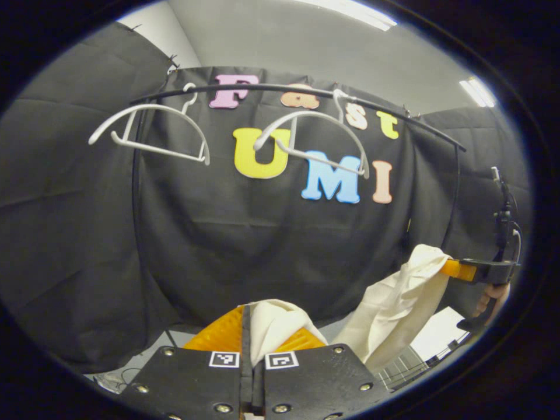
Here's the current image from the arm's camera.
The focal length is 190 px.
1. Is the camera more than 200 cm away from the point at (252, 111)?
no
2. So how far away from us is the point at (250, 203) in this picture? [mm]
882 mm, roughly.
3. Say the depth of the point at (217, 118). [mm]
Maybe 934 mm.
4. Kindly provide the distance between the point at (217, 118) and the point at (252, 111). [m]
I get 0.217 m.
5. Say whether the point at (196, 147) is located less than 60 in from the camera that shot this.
yes
